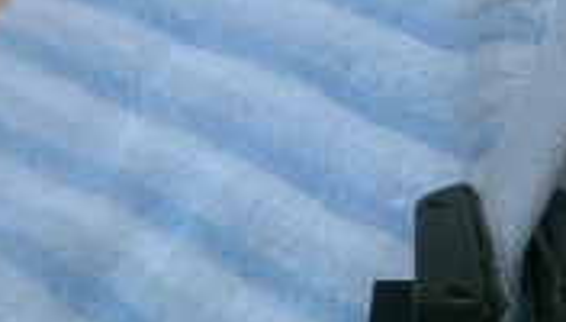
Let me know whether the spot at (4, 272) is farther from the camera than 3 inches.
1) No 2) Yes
2
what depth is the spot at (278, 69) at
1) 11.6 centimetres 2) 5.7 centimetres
1
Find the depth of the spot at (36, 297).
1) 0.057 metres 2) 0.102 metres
2
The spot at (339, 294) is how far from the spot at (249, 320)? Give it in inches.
0.5 inches
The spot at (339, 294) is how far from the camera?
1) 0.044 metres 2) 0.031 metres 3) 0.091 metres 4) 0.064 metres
3
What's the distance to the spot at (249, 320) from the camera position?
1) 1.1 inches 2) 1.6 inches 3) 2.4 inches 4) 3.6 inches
4
